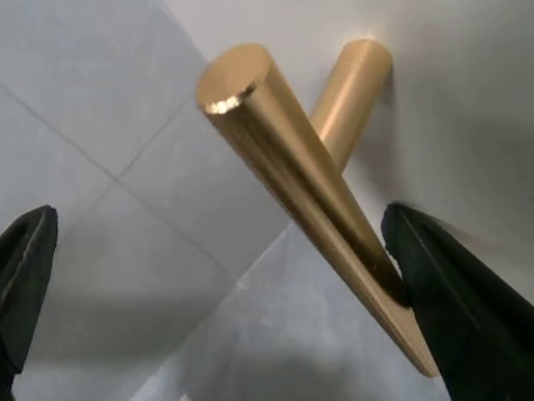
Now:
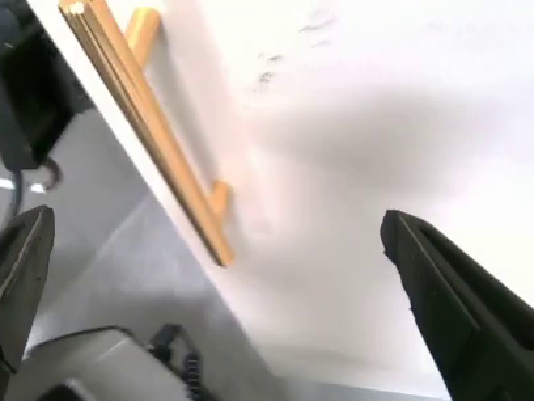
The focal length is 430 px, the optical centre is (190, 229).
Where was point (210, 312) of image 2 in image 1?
[356, 381]
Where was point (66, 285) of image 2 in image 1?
[197, 322]
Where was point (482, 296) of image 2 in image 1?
on the gripper
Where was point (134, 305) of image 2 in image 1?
[267, 355]
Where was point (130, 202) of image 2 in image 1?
[269, 240]
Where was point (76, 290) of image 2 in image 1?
[207, 327]
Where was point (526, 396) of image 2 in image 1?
on the gripper
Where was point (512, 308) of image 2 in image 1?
on the gripper
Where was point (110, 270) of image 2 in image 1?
[244, 310]
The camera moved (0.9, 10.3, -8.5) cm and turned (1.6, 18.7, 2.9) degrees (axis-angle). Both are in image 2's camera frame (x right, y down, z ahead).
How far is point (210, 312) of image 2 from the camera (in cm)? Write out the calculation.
Same point in image 1: (356, 381)
Lens distortion: small
Corrected for the turn = (356, 381) rotated by (-1.6, -18.7, -2.9) degrees = (216, 379)
Shift in y = 379 − 312 = 67 px
Pixels from centre = 379 − 229 = 150 px
Depth = (focal length × move down − pixels from centre × move ahead) / shift = (430 × 10.3 − 150 × (-8.5)) / 67 = (4429 − (-1275)) / 67 = 5704 / 67 = 85.1 cm
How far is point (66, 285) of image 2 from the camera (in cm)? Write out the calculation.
Same point in image 1: (197, 322)
Lens distortion: small
Corrected for the turn = (197, 322) rotated by (-1.6, -18.7, -2.9) degrees = (57, 343)
Shift in y = 343 − 285 = 58 px
Pixels from centre = 343 − 229 = 114 px
Depth = (focal length × move down − pixels from centre × move ahead) / shift = (430 × 10.3 − 114 × (-8.5)) / 58 = (4429 − (-969)) / 58 = 5398 / 58 = 93.1 cm
